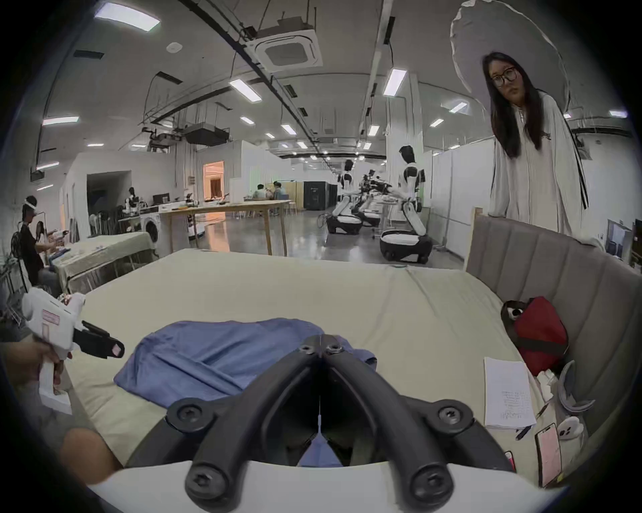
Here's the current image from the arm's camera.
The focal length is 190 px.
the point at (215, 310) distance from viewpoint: 0.6 meters
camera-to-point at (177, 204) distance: 2.2 meters
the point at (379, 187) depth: 2.2 meters
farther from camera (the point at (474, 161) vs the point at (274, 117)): The point at (274, 117)
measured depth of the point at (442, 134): 5.7 meters
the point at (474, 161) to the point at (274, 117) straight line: 7.3 meters
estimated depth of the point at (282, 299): 0.7 meters
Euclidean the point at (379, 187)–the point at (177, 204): 2.8 meters
